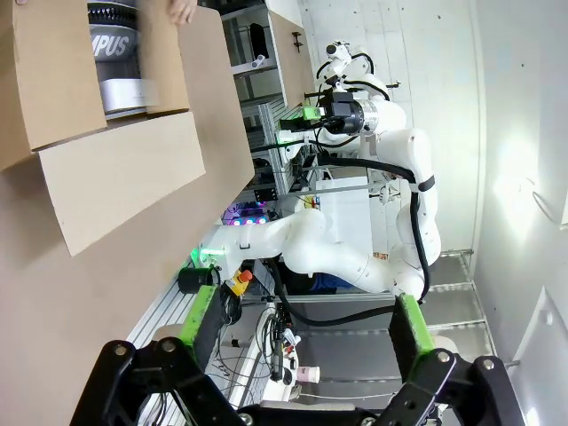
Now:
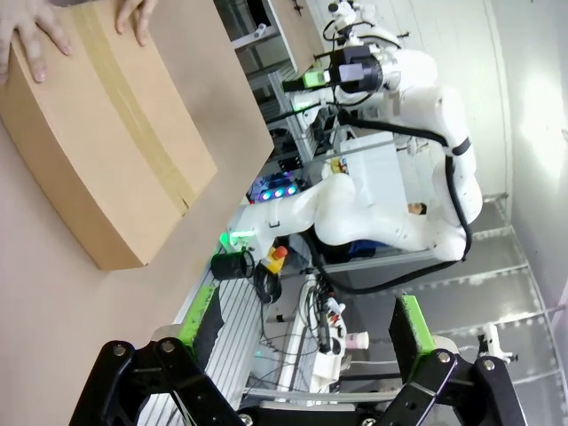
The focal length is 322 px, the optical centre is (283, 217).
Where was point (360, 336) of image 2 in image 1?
[312, 370]
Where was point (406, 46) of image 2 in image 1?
[394, 96]
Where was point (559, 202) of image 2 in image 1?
[523, 262]
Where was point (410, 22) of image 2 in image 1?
[402, 73]
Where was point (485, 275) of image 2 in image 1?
[442, 327]
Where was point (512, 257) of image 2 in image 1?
[470, 312]
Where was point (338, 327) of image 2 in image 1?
[291, 359]
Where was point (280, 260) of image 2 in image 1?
[244, 283]
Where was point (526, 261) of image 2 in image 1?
[484, 316]
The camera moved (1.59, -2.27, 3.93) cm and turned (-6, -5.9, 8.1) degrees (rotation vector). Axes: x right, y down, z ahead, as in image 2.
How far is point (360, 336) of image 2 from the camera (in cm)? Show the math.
Same point in image 1: (312, 370)
Lens distortion: too large to triangulate
Depth by eye ≈ 146.2 cm
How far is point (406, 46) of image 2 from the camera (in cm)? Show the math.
Same point in image 1: (394, 96)
Lens distortion: too large to triangulate
Depth by eye ≈ 274.5 cm
